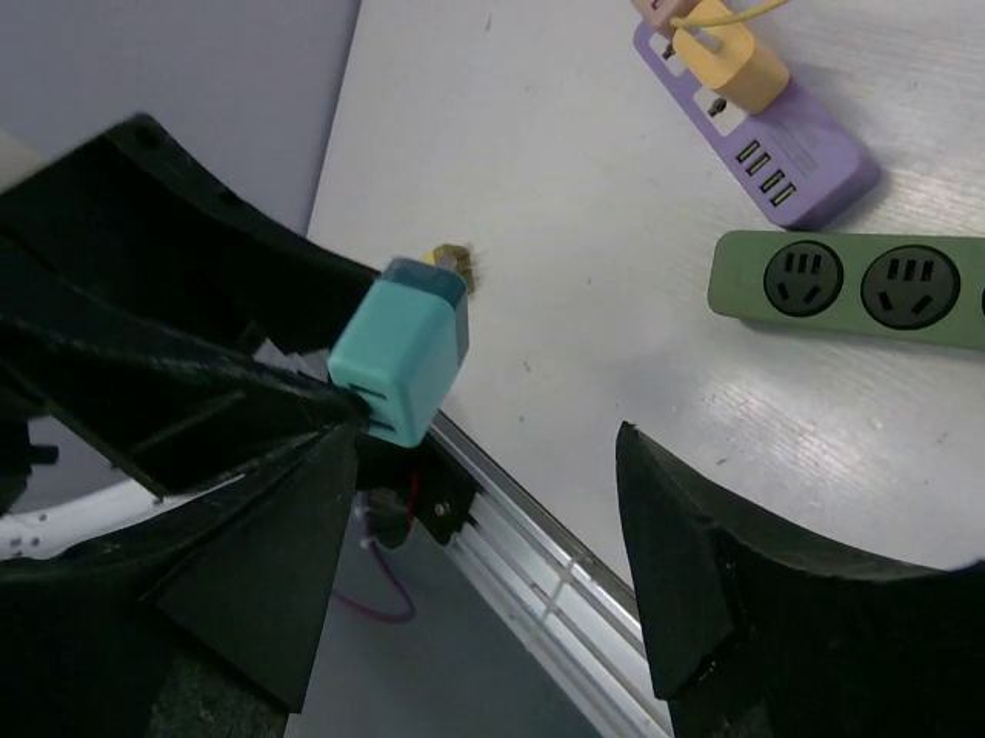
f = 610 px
The distance from the fingertips to the teal adapter is 3.8 centimeters.
The purple power strip at (811, 169) is positioned to the gripper's right.
The yellow plug at (741, 69) lies roughly 22.4 centimeters from the fingertips.
The sideways correction needed to align the end effector with the green power strip at (911, 288) is 18.0 centimeters right.
Moving straight along its axis, the tool tip reaches the level of the purple power strip at (811, 169) after 17.6 centimeters.
